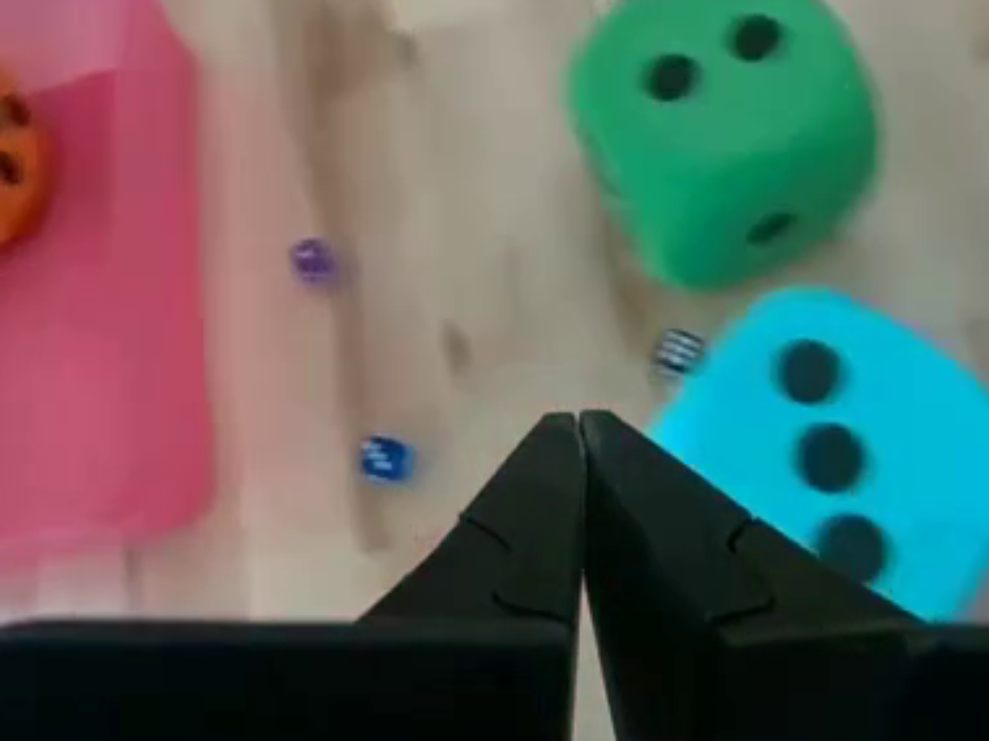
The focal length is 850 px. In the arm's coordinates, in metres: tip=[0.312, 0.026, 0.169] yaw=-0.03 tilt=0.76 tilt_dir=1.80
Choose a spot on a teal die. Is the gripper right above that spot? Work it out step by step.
Teal die: pixel (849, 444)
Spot straight below the gripper: (674, 557)
Gap right in the picture ≈ 0.047 m
Gap up in the picture ≈ 0.017 m
Picture right, in the arm's axes = (cos(yaw), sin(yaw)) = (cos(-0.03), sin(-0.03)) = (1.000, -0.030)
Picture up, in the arm's axes = (-sin(yaw), cos(yaw)) = (0.030, 1.000)
Move = gap right × picture right + gap up × picture up = 0.047 × (1.000, -0.030) + 0.017 × (0.030, 1.000) = (0.048, 0.016) m
Goal = tip + move = (0.312, 0.026) + (0.048, 0.016) = (0.360, 0.042) m
Distance to move = √(0.048² + 0.016²) = 0.051 m
Lined up (within 0.02 m)? 0.051 ≥ 0.02, so no
